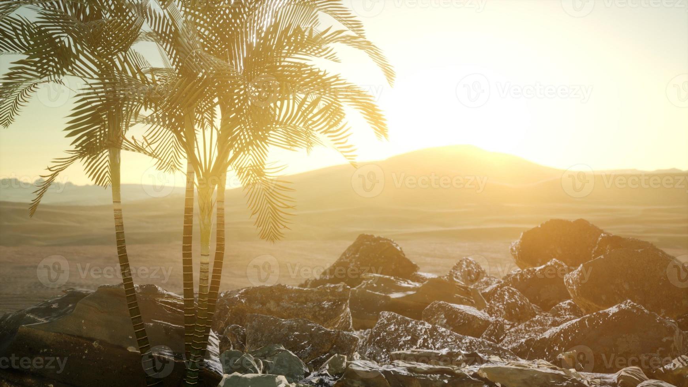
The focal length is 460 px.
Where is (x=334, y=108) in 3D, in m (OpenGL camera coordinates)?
(-0.09, 0.76, -4.10)

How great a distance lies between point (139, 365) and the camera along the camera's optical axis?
4770 millimetres

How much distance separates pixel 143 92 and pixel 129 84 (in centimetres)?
19

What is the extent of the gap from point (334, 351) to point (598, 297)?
5377 mm

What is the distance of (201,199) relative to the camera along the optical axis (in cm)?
442

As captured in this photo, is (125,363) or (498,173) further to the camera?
(498,173)

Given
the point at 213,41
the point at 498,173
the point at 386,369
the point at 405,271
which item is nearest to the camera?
the point at 213,41

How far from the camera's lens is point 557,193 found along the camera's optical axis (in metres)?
64.6

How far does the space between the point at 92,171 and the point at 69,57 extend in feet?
4.23

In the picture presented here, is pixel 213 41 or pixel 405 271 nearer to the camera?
pixel 213 41

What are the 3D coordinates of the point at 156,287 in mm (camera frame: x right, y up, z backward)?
(-2547, -1280, -6215)

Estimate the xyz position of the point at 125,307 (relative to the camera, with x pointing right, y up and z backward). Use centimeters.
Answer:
(-253, -132, -527)

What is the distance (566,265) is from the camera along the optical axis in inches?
448

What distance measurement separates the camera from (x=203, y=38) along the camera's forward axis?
4.41m

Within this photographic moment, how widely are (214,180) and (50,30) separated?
193 cm

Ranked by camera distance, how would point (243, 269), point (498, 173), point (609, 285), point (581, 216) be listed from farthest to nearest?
point (498, 173)
point (581, 216)
point (243, 269)
point (609, 285)

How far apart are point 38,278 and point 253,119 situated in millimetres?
12389

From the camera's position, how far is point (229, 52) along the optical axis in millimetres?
4445

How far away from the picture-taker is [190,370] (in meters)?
4.54

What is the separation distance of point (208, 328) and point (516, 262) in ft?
35.0

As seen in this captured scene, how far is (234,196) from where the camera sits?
59781 millimetres

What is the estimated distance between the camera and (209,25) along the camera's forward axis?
4324mm
